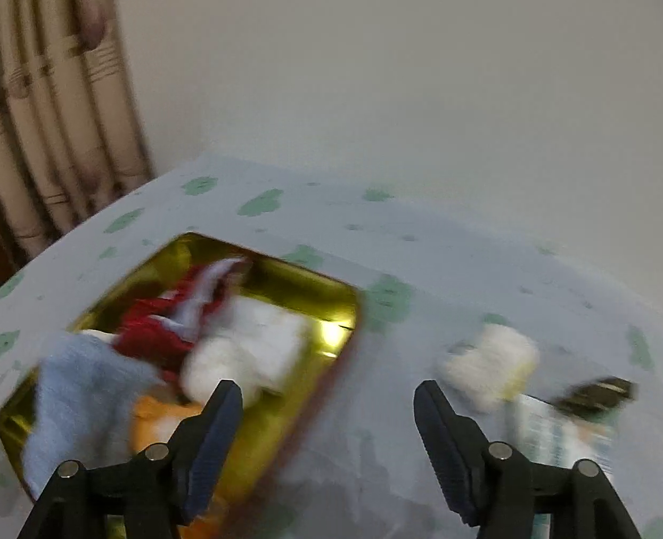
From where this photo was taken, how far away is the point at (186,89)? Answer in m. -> Somewhere near 0.489 m.
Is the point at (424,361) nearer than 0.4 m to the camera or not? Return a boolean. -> true
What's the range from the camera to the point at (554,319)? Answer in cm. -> It's roughly 24.6 cm from the lens.
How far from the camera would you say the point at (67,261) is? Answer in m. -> It's roughly 0.325 m from the lens.
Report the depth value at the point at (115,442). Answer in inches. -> I'd estimate 4.9 in.
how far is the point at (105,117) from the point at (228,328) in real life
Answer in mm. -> Approximately 685 mm.
